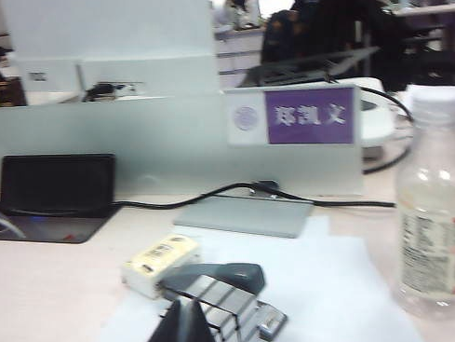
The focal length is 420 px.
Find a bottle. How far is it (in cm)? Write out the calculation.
Position in the image: (435, 183)
Edge pixels: (434, 318), (438, 87)
Size in pixels = sqrt((438 - 434)^2 + (318 - 87)^2) = 231 px
Real size: about 20.4 cm
Distance = focal length * real size / size in pixels = 420 * 20.4 / 231 = 37.1 cm
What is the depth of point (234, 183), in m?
0.666
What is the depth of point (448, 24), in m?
3.499
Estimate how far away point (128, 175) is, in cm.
71.6
